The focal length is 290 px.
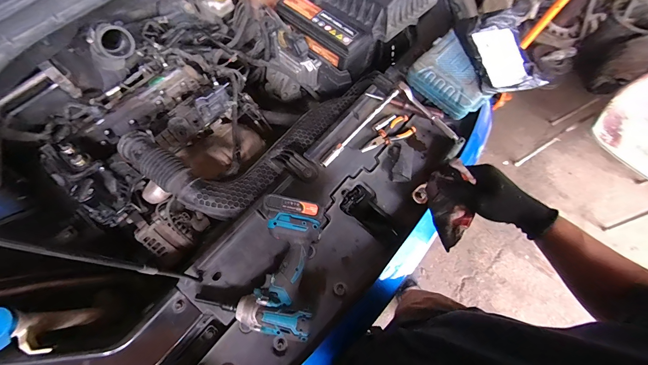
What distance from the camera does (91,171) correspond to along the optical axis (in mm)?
651

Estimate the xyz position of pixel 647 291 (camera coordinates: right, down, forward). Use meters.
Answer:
(0.361, 0.121, 0.321)

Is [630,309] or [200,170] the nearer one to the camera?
[630,309]

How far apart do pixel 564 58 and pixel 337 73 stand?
1723 millimetres

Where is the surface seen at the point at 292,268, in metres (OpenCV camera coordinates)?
(-0.057, 0.153, 0.510)

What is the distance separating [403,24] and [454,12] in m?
0.200

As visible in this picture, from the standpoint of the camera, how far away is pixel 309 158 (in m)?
0.628

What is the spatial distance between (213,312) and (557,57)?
2.235 meters

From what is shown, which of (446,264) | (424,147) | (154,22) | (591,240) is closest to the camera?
(591,240)

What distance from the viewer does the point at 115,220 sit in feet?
2.259

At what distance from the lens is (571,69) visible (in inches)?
70.18

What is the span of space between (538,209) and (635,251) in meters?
1.710

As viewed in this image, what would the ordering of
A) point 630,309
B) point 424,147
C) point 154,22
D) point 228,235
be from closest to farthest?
point 630,309 < point 228,235 < point 424,147 < point 154,22

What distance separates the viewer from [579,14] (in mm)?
1795

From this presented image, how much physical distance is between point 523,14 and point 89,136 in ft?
7.642

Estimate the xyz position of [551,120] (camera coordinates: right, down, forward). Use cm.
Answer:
(140.1, -38.1, 177.1)

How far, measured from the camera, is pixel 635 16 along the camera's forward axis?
6.173 ft

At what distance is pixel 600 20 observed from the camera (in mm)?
1890

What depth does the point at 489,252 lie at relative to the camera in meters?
1.404

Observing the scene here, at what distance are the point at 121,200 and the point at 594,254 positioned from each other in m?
0.888

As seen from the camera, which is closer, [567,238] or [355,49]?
[567,238]

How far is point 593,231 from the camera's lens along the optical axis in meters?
1.502

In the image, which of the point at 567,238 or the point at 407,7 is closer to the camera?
the point at 567,238
